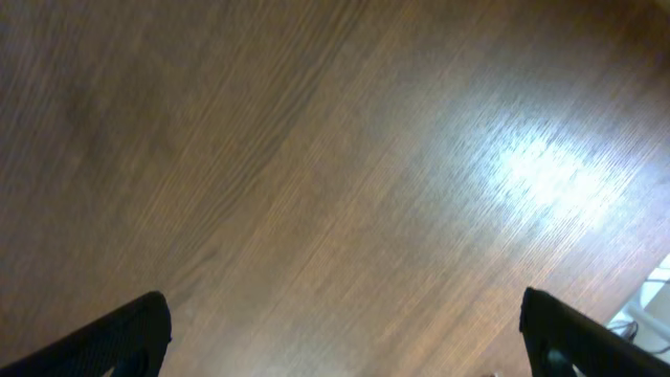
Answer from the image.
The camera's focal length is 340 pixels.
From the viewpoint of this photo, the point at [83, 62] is 264 mm away.
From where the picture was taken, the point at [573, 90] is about 287 mm away.
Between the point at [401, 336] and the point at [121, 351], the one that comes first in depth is the point at [121, 351].
